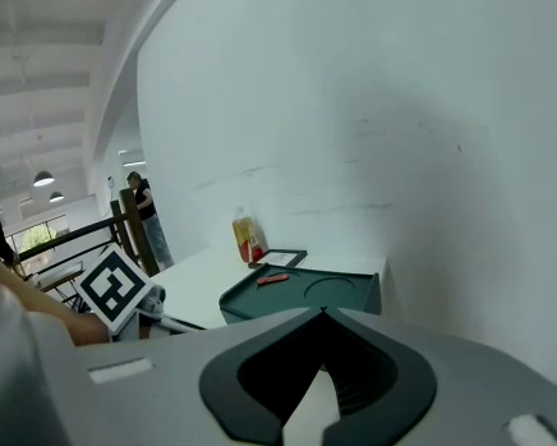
(1) Along the viewing direction, how far away is the spot at column 371, row 292 in cm?
Solution: Approximately 25.7 centimeters.
(2) For this image, is the spot at column 423, row 304 less than 20 centimeters away from the camera?
Solution: Nope.
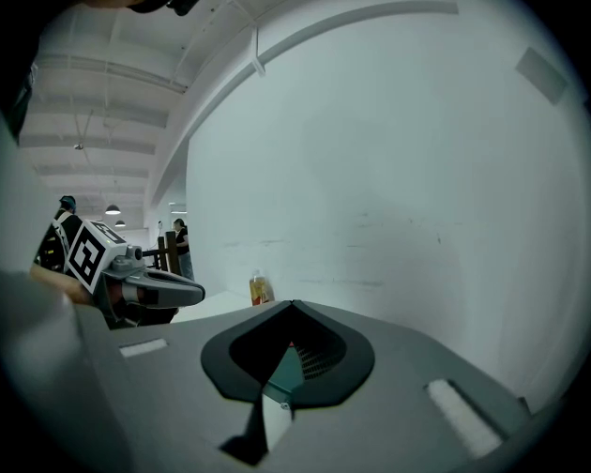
(3) Along the viewing direction, how far away is the spot at column 240, row 156 in cm?
Solution: Approximately 63.9 centimeters.
(4) For this image, is the spot at column 386, row 301 less than 20 centimeters away from the camera?
Solution: Nope.
